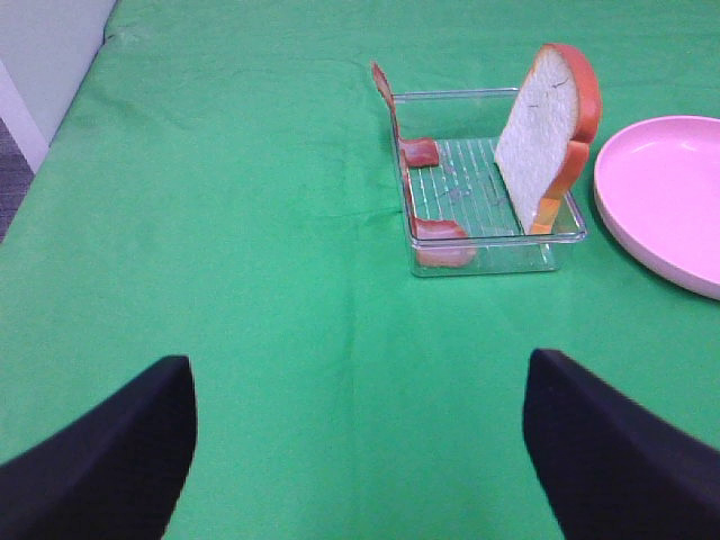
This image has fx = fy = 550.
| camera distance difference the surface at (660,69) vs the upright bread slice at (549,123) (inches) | 8.7 |
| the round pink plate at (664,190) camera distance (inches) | 19.7 |
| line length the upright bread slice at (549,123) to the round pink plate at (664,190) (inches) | 6.1 |
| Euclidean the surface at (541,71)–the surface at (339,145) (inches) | 8.0 |
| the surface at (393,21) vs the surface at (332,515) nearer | surface at (332,515) |
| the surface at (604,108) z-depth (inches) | 23.4 |
